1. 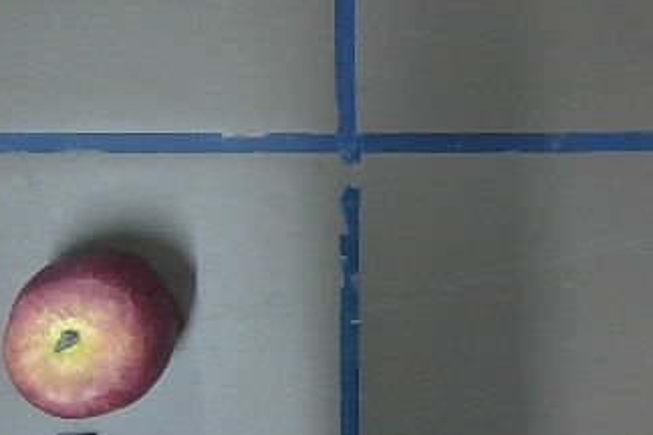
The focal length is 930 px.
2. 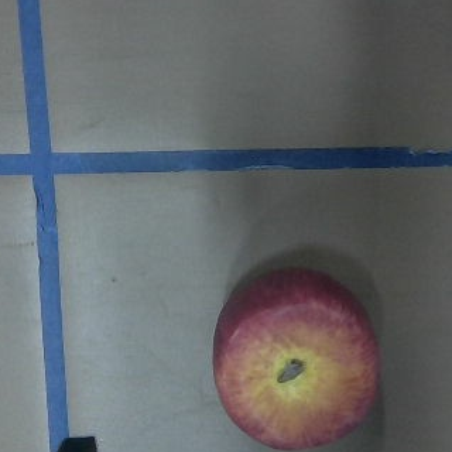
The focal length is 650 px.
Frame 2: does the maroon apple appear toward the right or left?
right

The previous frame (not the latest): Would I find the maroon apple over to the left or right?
left

